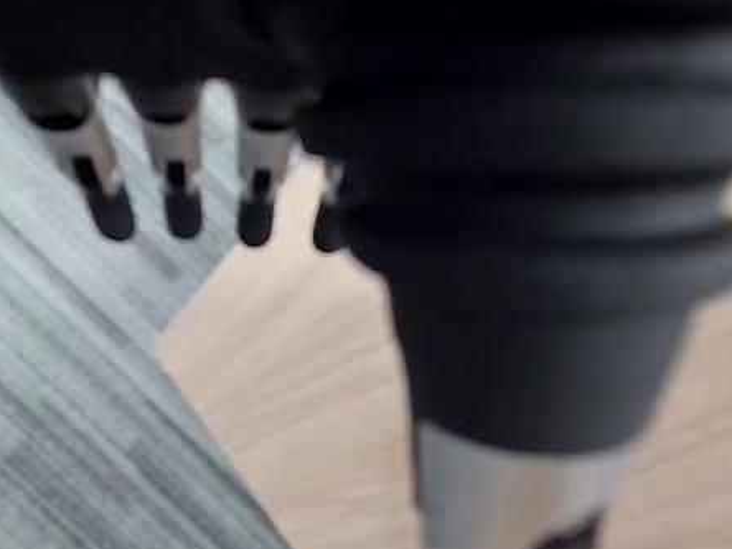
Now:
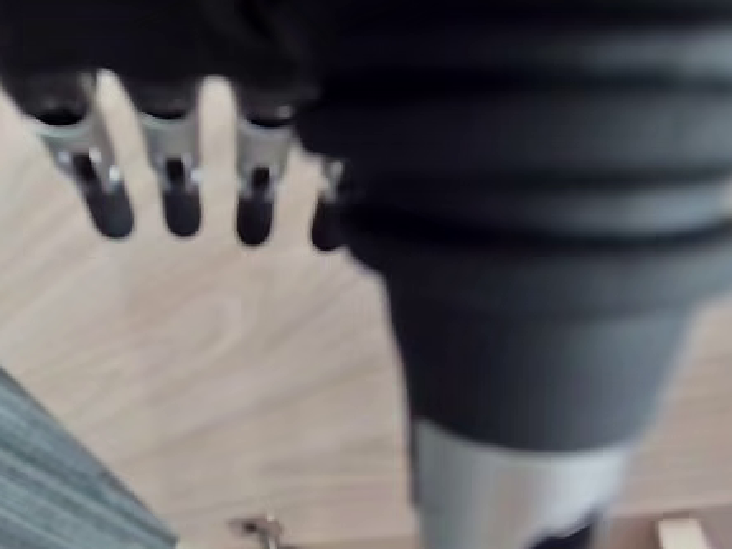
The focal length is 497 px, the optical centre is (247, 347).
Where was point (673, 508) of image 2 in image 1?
out of view
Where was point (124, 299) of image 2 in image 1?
[395, 433]
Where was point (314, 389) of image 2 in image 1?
out of view
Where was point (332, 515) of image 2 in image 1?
out of view
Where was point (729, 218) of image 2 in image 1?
on the gripper
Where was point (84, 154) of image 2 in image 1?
on the gripper
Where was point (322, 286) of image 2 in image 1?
[647, 444]
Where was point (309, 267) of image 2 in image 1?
hidden
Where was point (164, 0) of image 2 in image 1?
on the gripper
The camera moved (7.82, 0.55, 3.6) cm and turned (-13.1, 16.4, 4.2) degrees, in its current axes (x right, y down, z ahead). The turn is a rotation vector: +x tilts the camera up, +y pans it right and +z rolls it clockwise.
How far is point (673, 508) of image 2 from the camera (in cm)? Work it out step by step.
In image 1: out of view, so can't triangulate
Depth ≈ 24.9 cm
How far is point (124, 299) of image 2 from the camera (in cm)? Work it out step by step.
In image 1: (395, 433)
Lens distortion: small
With the camera's turn undone = (395, 433) rotated by (13.1, -16.4, -4.2) degrees = (249, 311)
Disparity in x = 249 − 124 = 125 px
Pixels from centre = 249 − 247 = 2 px
Depth = (focal length × move right − pixels from centre × move ahead) / disparity = (497 × 7.82 − 2 × 3.6) / 125 = (3886.54 − 7.2) / 125 = 3879.34 / 125 = 31.0 cm
